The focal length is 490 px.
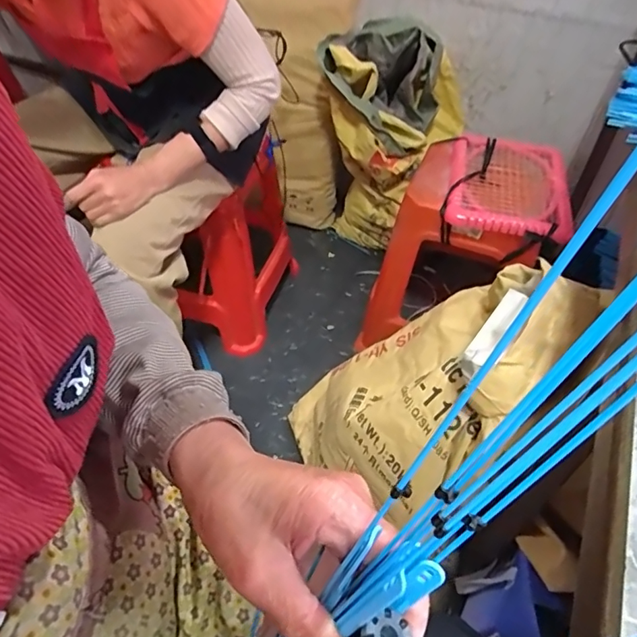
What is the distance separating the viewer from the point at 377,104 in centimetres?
132.6

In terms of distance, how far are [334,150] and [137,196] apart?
941mm

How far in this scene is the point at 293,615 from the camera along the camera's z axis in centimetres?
21.8

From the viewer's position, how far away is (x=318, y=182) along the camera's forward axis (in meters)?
1.652

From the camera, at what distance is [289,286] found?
5.125 feet

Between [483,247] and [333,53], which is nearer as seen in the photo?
[483,247]

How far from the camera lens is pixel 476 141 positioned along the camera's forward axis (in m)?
1.187

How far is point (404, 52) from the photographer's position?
3.958 ft

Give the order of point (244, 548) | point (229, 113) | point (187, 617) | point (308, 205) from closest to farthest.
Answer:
point (244, 548) < point (187, 617) < point (229, 113) < point (308, 205)

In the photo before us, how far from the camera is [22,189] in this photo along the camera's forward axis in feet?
0.721

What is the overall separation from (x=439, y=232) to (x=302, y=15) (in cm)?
80.9

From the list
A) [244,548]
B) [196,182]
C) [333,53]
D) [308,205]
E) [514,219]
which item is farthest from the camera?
[308,205]

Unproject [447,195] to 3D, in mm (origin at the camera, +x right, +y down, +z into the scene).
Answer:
(271, -258, 1026)

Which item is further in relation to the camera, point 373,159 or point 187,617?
point 373,159

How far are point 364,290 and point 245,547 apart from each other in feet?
4.413

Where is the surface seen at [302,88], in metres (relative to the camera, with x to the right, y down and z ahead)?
(-0.048, -0.689, 1.482)

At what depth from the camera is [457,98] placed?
4.286 ft

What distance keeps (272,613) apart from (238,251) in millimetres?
1010

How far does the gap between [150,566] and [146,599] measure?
0.021m

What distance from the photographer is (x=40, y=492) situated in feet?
0.753

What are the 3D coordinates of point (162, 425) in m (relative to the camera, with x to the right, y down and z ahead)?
(-0.088, 0.060, 0.278)

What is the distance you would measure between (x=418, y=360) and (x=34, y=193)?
2.587 ft

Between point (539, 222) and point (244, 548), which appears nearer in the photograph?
point (244, 548)
